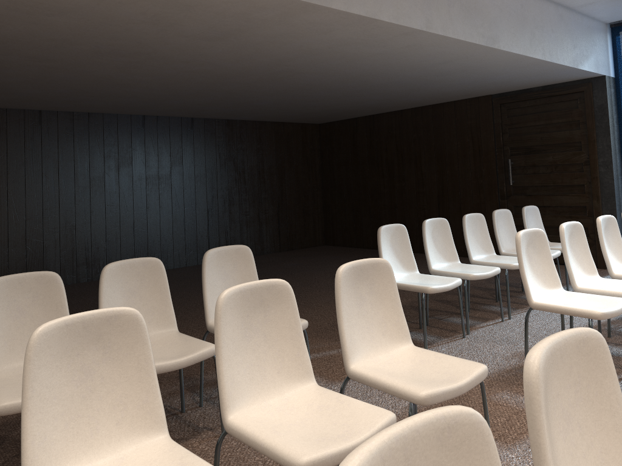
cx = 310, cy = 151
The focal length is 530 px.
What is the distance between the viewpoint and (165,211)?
853 centimetres

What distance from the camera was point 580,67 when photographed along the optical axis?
628cm

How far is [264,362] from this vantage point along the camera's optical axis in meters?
2.05

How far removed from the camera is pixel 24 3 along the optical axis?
129 inches

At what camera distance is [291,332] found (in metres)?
2.14

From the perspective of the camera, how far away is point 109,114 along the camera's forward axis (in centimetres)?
805

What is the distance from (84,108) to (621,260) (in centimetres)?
666

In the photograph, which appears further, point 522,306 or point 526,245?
point 522,306

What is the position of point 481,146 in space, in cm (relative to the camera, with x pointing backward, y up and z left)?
(-806, 7, -259)

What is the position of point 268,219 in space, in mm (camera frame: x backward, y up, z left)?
(-9841, -1267, 780)

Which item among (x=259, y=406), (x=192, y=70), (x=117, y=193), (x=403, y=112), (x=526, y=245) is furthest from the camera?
(x=403, y=112)

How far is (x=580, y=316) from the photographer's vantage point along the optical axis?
306 cm

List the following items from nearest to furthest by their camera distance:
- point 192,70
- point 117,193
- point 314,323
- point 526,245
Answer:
1. point 526,245
2. point 314,323
3. point 192,70
4. point 117,193

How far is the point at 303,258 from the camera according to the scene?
355 inches

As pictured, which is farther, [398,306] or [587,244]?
[587,244]

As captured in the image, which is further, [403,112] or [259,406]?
[403,112]

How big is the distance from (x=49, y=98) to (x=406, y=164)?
5578 millimetres

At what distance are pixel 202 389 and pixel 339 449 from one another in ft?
5.66

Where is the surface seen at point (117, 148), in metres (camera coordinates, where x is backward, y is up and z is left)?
(-8.10, 0.04, 2.94)

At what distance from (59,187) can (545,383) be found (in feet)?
24.8

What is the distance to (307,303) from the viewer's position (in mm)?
5620

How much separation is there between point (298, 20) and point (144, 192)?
5341 mm

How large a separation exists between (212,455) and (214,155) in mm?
6903
